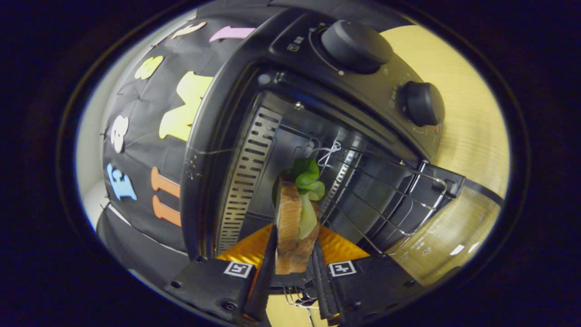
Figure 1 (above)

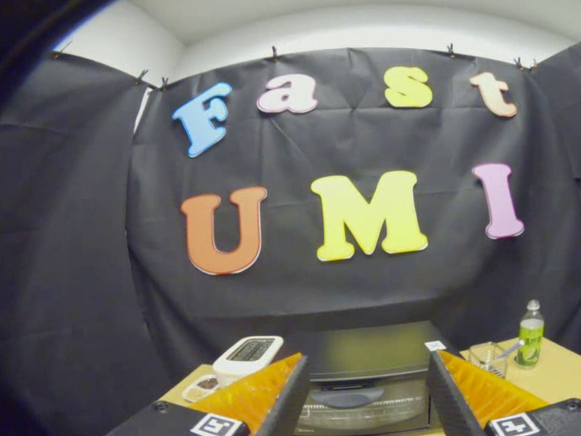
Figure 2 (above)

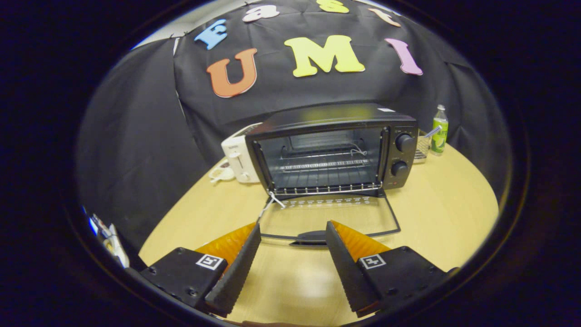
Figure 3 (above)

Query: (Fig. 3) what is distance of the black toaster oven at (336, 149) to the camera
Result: 0.425 m
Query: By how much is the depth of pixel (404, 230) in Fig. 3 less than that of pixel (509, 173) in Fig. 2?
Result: 0.576 m
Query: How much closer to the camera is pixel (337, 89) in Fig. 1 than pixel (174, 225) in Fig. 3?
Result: 0.254 m
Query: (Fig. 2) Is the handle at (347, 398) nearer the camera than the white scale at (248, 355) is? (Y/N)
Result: Y
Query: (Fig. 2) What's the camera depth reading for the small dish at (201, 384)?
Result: 0.595 m
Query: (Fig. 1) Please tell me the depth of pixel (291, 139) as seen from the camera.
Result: 0.305 m
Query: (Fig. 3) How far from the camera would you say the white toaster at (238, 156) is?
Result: 0.391 m
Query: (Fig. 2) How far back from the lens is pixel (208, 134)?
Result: 1.090 m
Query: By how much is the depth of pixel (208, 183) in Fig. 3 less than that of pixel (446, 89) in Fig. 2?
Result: 0.483 m
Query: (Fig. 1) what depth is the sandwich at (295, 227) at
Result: 0.105 m
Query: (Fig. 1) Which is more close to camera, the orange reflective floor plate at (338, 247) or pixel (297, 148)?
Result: The orange reflective floor plate at (338, 247)
